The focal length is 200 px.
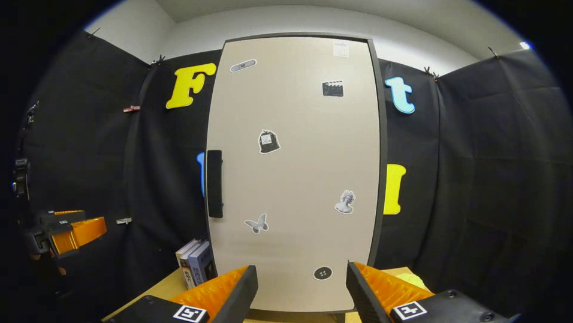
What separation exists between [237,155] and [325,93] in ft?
0.32

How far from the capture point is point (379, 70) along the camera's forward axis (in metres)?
0.15

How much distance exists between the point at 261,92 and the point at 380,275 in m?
0.18

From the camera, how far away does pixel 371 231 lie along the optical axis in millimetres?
148

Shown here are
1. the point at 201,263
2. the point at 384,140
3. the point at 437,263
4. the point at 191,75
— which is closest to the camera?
the point at 384,140

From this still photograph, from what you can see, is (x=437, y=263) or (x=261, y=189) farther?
(x=437, y=263)

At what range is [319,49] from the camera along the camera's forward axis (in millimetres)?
161

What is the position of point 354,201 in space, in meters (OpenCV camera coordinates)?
(0.057, 0.037, 0.152)

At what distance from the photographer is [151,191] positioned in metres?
0.42

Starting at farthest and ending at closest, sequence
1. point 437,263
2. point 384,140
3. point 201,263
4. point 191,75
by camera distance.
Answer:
point 191,75 → point 437,263 → point 201,263 → point 384,140

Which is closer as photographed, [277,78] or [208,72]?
[277,78]

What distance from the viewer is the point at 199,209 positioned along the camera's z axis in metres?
0.44

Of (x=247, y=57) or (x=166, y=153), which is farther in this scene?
(x=166, y=153)

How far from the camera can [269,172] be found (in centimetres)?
16.0

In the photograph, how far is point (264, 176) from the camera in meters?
0.16

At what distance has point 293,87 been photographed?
0.16m

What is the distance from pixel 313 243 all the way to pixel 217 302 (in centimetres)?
10.6

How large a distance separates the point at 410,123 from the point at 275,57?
395 millimetres

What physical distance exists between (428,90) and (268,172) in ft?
1.80

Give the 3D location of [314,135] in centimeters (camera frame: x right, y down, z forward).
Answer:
(2.3, -2.5, 15.8)

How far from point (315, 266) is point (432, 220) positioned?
0.42 metres

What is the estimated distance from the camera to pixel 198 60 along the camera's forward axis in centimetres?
43.2

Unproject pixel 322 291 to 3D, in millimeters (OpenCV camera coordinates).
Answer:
(36, 149, 151)
